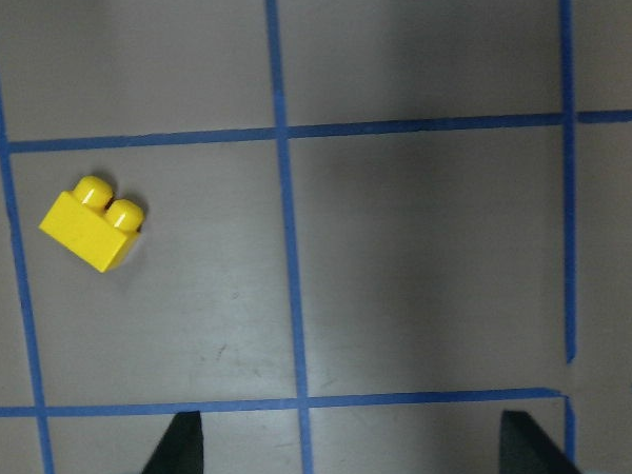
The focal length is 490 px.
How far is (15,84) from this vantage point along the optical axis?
16.28 inches

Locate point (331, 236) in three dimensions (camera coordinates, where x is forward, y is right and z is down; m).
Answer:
(0.425, 0.013, 0.000)

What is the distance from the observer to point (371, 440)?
1.461ft

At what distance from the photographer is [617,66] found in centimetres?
40.5

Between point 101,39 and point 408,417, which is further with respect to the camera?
point 408,417

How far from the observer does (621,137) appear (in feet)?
1.35

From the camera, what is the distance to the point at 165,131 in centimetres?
41.6

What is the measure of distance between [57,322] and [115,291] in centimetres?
6.1

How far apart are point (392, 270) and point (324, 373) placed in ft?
0.36

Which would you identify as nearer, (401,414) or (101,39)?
(101,39)

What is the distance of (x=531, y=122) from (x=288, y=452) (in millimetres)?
362

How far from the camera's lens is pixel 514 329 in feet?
1.42

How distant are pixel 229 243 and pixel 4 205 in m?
0.20

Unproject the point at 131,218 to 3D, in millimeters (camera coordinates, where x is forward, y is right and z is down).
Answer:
(404, -153, -15)

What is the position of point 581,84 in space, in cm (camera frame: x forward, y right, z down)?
(40.7, 22.2, -12.7)

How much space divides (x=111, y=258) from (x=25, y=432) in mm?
199

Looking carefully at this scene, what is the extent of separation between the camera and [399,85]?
410 mm

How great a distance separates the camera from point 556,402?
439mm

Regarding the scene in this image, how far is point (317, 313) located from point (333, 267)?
0.144 ft

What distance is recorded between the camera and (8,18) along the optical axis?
40.7cm
